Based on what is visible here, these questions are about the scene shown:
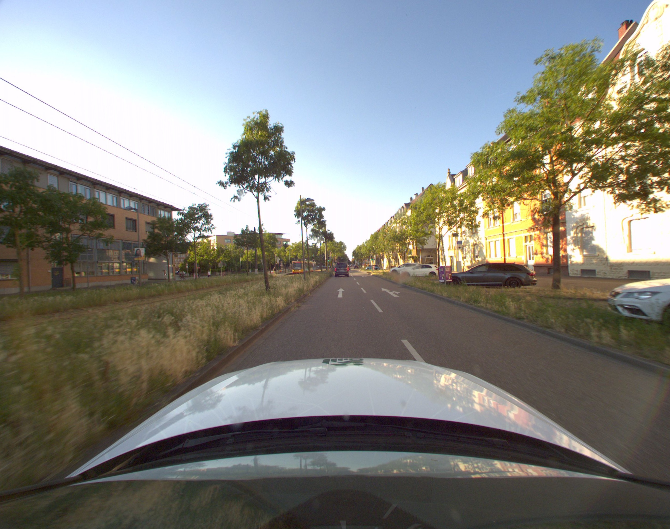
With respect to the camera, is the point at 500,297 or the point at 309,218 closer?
the point at 500,297

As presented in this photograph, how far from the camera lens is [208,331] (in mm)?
4566

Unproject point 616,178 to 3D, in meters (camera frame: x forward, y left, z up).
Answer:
(8.28, -9.14, 2.75)

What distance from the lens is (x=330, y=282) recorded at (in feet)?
73.9

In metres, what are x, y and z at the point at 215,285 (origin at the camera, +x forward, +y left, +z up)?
(23.20, 11.47, -2.07)

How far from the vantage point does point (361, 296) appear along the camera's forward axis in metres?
12.2

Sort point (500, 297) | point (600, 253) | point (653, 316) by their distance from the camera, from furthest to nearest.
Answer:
point (600, 253)
point (500, 297)
point (653, 316)

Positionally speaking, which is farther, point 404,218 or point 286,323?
point 404,218

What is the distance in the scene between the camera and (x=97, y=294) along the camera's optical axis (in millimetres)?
13069

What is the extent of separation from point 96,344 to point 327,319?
4703 mm

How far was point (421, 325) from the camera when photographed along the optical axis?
20.5ft

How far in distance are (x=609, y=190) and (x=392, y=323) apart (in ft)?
26.7

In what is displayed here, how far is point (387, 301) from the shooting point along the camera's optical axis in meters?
10.3

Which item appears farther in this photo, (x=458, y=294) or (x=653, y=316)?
(x=458, y=294)

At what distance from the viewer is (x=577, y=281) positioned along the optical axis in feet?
50.2

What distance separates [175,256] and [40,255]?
1358cm

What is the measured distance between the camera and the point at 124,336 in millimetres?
3837

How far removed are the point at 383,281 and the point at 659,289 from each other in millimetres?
17292

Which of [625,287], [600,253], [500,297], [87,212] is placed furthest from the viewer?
[87,212]

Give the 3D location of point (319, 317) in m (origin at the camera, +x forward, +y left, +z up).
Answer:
(7.39, 0.60, -1.57)

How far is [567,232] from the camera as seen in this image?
1943cm

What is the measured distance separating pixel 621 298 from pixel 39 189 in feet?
68.3

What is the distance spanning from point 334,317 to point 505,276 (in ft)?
34.8
